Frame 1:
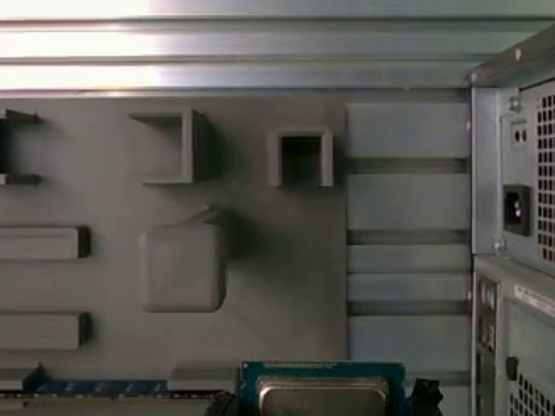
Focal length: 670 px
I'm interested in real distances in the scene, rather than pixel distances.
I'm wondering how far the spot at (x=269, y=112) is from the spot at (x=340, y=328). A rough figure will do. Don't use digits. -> Thirteen centimetres
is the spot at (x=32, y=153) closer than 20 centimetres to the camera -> No
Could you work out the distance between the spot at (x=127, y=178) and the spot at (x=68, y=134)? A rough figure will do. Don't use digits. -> Four centimetres
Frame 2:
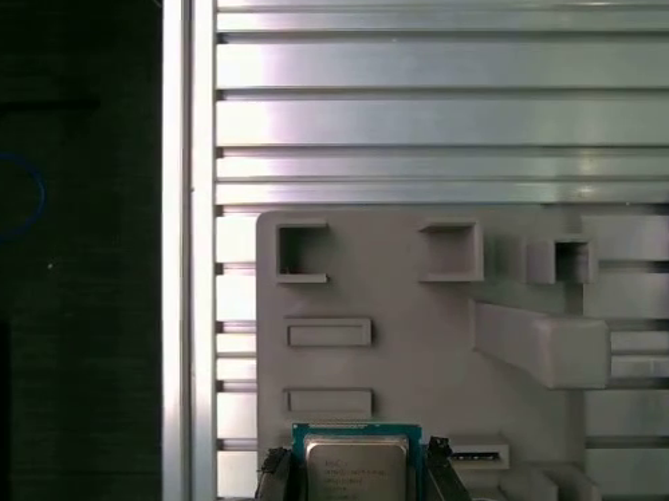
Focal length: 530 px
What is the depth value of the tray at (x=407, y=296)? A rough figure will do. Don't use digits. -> Thirty-six centimetres
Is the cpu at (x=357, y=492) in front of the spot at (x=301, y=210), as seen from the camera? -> Yes
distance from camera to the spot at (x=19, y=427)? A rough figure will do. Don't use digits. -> One hundred twenty centimetres
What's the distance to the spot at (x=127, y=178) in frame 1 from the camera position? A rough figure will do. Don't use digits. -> Thirty-seven centimetres
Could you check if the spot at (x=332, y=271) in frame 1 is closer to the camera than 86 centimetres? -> Yes
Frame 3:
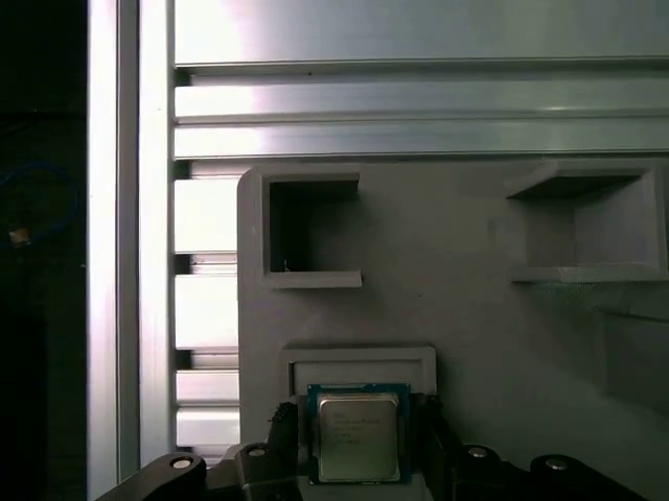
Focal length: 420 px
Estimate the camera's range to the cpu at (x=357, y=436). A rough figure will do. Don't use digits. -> Fifteen centimetres
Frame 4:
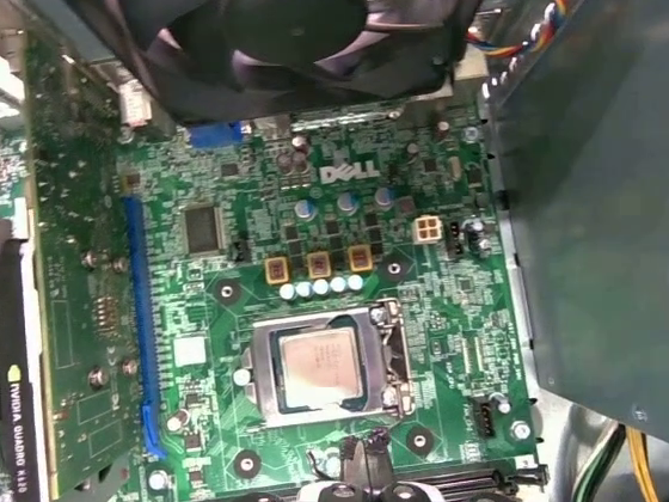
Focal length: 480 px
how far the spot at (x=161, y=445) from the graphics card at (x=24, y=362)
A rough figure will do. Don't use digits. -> Eight centimetres
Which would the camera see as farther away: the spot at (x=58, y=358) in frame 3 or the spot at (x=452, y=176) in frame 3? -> The spot at (x=58, y=358) in frame 3
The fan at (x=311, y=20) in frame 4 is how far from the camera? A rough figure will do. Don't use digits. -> Twelve centimetres
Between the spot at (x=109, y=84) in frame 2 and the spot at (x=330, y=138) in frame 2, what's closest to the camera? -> The spot at (x=330, y=138) in frame 2
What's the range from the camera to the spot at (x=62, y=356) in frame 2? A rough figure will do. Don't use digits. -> One hundred twenty centimetres
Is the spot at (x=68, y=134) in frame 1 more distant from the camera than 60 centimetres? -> No
